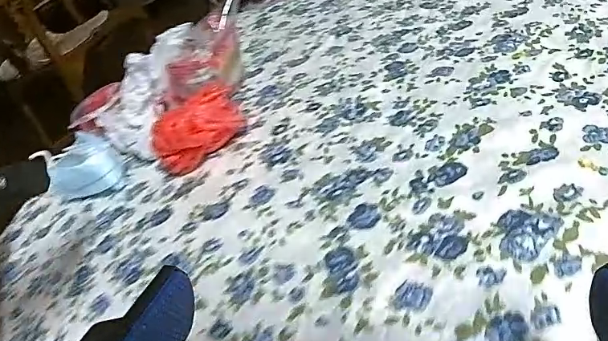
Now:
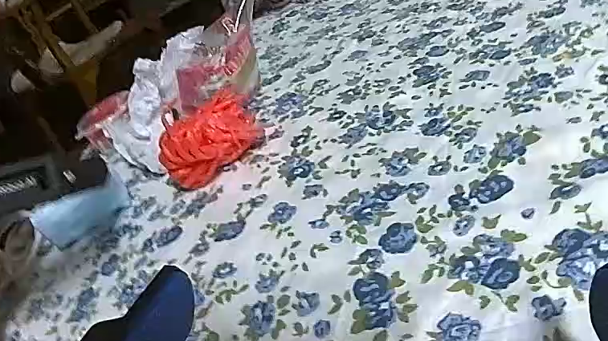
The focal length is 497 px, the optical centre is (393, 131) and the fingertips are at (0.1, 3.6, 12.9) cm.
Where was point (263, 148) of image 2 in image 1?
[246, 137]
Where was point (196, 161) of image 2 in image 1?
[185, 149]
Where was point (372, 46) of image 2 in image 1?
[348, 42]
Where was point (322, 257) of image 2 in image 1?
[297, 233]
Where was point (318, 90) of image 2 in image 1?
[297, 83]
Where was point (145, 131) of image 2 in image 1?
[137, 121]
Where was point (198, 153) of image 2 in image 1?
[186, 141]
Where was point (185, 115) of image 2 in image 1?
[174, 106]
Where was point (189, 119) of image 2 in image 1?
[179, 110]
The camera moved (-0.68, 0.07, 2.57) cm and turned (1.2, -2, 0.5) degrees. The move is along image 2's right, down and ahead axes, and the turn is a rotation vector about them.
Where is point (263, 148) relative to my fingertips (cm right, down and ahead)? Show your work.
In image 1: (246, 137)
Lens distortion: small
With the camera's turn undone = (246, 137) rotated by (-1.2, 2, -0.5) degrees = (265, 149)
Parallax in x = 265 - 263 = 2 px, too small to triangulate
Depth by eye ≈ 27.7 cm
Right of the camera ≈ -7.4 cm
Down from the camera ≈ 1.0 cm
From the fingertips = (right, down, depth) - fingertips = (-7.4, 1.0, 27.7) - (0.1, 3.6, 12.9) = (-7.5, -2.6, 14.8) cm
Between the fingers? no
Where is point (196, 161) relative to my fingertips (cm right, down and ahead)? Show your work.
In image 1: (185, 149)
Lens distortion: too large to triangulate
Depth by eye ≈ 25.3 cm
Right of the camera ≈ -10.6 cm
Down from the camera ≈ 1.6 cm
From the fingertips = (right, down, depth) - fingertips = (-10.6, 1.6, 25.3) - (0.1, 3.6, 12.9) = (-10.7, -2.0, 12.4) cm
Between the fingers? no
